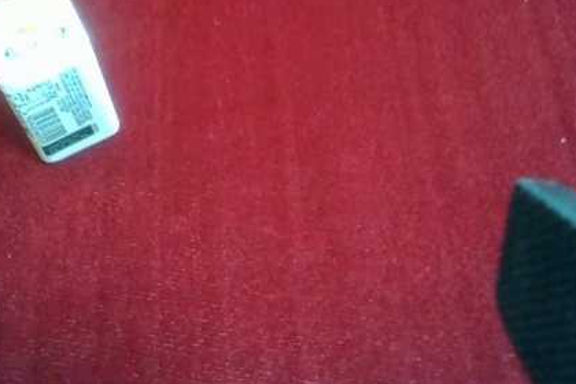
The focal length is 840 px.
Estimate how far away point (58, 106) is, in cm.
36.4
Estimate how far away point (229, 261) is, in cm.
37.3
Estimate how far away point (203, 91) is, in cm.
42.1
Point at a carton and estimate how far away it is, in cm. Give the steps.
Pixel: (47, 70)
Edge pixels: (1, 91), (93, 51)
Apparent size = √((93 - 1)² + (91 - 51)²) = 100 px
Real size ≈ 4.1 cm
Distance from the camera = focal length × real size / apparent size = 840 × 4.1 / 100 = 34.4 cm
